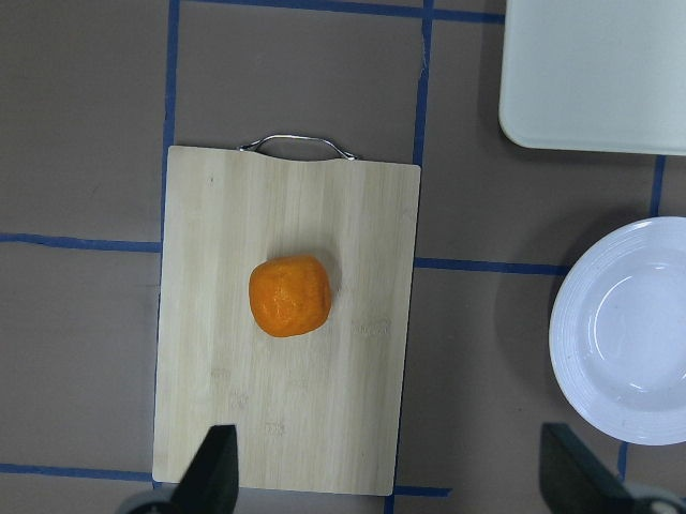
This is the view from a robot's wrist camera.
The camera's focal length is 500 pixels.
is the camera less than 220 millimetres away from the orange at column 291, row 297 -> Nope.
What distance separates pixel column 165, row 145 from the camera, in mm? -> 481
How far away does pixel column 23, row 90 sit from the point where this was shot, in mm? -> 474
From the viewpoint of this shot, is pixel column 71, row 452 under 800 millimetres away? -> Yep.
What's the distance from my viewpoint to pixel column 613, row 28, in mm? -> 474
